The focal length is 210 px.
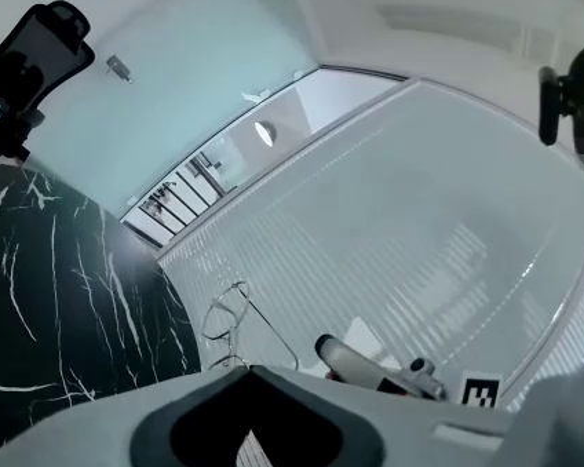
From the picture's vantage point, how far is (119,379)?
238mm

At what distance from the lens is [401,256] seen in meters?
0.60

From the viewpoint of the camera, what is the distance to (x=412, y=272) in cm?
56.5

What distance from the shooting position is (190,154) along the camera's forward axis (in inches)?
64.27

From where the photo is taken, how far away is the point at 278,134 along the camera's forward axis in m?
2.64

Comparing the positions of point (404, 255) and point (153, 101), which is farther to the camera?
point (153, 101)

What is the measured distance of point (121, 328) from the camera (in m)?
0.33

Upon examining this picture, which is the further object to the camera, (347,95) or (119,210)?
(347,95)

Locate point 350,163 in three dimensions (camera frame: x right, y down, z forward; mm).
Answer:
(245, -293, 872)

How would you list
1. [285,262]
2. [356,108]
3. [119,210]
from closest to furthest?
1. [285,262]
2. [356,108]
3. [119,210]

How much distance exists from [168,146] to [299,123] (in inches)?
63.35

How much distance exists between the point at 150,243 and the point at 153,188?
80.8 cm

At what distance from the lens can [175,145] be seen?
1.51m

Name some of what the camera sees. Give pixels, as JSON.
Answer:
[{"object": "black office chair", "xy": [2, 69]}, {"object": "glasses", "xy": [227, 310]}]

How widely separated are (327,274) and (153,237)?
2253 millimetres

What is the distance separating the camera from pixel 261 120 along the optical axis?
2409 millimetres

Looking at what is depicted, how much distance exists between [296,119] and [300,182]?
6.402ft

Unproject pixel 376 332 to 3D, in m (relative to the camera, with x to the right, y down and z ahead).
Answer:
(0.231, 0.251, 0.502)
